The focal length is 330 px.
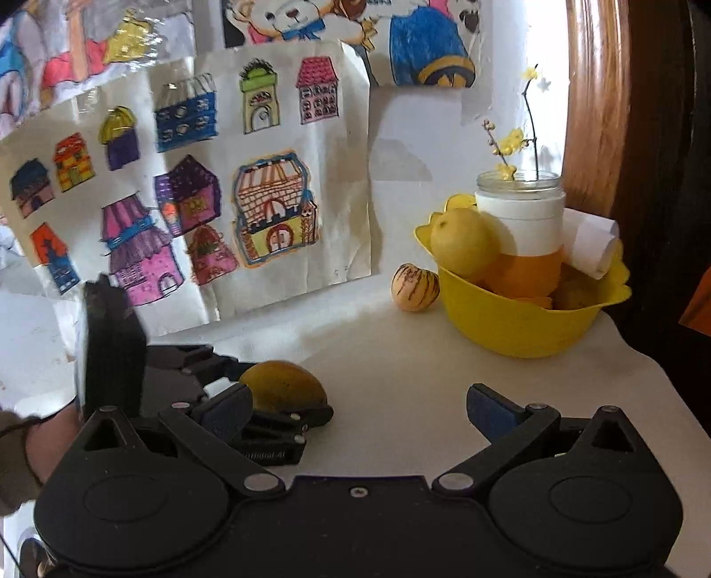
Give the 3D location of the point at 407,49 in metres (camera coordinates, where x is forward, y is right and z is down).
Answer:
(0.248, 0.047, -0.248)

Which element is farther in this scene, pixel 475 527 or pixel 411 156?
pixel 411 156

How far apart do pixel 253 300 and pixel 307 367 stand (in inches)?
3.60

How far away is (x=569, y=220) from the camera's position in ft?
0.89

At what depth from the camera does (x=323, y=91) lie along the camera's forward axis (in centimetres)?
24.9

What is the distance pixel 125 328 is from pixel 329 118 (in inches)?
9.51

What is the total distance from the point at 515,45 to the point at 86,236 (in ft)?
1.65

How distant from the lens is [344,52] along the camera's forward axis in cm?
22.7

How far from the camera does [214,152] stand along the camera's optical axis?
0.25 m

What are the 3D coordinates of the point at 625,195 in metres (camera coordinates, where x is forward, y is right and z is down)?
(0.269, 0.302, -0.126)

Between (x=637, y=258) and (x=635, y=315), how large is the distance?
14.4 cm

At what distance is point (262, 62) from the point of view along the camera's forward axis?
0.698ft

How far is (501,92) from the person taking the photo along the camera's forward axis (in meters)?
0.29

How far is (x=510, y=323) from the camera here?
24.9 cm

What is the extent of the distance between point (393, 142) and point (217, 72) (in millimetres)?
185

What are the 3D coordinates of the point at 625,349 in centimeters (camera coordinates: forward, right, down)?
(28.2, 30.0, 4.8)

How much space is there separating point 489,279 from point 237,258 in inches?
9.22

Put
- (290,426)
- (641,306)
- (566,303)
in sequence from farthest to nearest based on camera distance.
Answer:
(641,306) > (566,303) > (290,426)

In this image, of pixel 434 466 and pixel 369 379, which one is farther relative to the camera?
pixel 369 379

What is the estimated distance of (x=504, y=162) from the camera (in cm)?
28.9

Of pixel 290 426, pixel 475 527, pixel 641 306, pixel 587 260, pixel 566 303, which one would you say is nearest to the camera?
pixel 475 527

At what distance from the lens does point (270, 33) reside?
20.3 centimetres

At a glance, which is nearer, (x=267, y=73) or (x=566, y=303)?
(x=267, y=73)
